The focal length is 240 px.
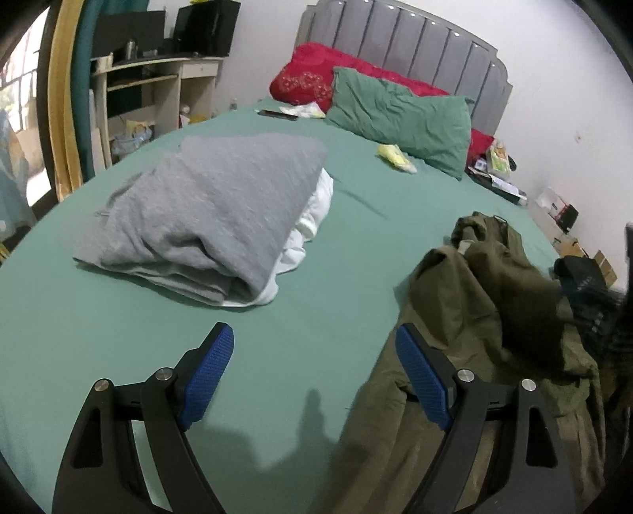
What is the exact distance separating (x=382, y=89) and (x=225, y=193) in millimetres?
972

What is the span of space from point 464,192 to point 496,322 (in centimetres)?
66.2

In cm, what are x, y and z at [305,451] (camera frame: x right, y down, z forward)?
(-0.7, 15.2, 15.0)

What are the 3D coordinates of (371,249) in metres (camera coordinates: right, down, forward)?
(0.083, -0.016, 0.350)

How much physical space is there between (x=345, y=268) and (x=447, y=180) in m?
0.686

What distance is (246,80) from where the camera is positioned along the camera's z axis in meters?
1.275

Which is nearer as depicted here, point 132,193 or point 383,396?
point 383,396

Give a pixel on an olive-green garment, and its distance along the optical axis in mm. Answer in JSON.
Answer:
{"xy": [486, 300], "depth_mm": 219}

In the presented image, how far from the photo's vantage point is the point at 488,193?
0.841 m

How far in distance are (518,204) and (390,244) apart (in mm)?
1166

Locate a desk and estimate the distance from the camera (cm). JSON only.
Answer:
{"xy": [158, 91], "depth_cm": 96.7}

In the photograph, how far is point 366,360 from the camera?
22.2 centimetres

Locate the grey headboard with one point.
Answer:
(407,43)

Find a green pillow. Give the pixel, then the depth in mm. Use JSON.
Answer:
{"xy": [400, 115], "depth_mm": 793}

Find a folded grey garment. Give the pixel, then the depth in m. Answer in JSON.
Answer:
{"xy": [206, 213], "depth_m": 0.193}

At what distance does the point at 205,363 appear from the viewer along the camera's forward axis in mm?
78

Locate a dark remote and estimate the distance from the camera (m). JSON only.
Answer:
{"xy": [276, 115], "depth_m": 0.818}

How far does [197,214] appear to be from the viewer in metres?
0.189

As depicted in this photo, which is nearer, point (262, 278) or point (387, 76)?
point (262, 278)

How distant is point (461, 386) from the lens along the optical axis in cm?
6.2

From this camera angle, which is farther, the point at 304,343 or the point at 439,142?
the point at 439,142

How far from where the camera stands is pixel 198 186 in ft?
0.669

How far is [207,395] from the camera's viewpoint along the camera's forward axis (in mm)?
75
